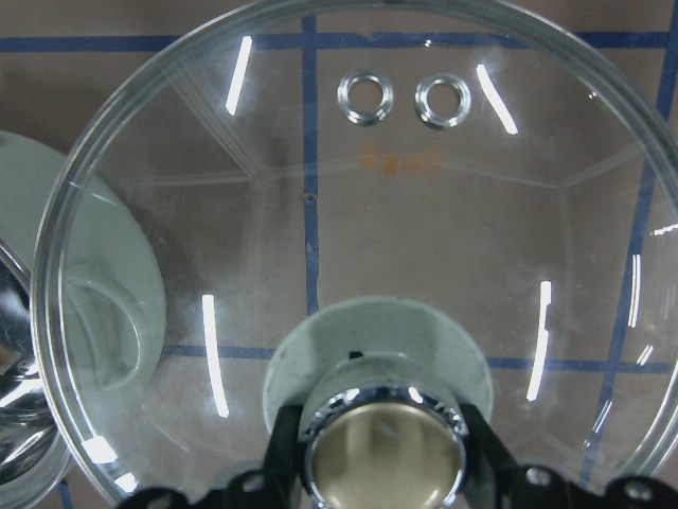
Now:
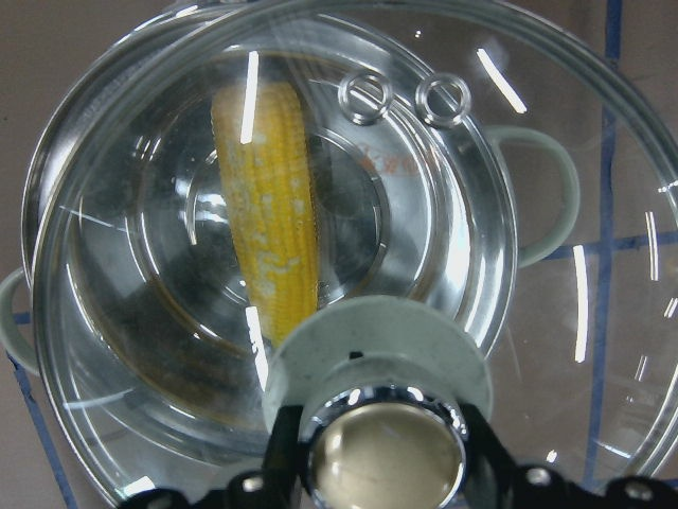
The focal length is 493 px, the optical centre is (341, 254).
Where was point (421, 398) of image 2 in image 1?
moved
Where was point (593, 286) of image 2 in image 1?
hidden
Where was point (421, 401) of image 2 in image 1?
moved
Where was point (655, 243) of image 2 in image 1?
hidden
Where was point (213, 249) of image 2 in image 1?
out of view
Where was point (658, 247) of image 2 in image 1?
hidden
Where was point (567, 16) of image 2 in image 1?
[268, 150]
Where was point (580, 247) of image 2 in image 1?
hidden
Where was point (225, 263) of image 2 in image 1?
out of view
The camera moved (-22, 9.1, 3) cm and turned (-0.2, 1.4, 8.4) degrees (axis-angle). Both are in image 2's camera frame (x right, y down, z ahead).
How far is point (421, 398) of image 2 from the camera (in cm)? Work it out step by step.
Same point in image 1: it moved, so can't triangulate
Depth ≈ 12.7 cm
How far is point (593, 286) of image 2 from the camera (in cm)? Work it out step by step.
Same point in image 1: hidden, so can't triangulate
Depth ≈ 38.5 cm
